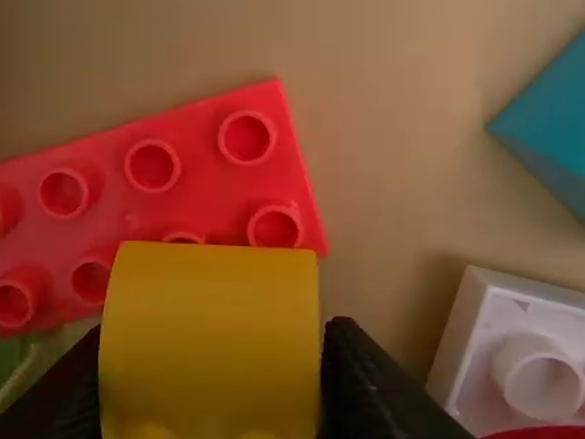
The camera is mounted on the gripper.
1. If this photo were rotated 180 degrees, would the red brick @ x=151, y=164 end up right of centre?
yes
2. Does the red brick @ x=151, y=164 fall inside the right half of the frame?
no
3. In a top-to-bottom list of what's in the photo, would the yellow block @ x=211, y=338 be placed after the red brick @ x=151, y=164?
yes
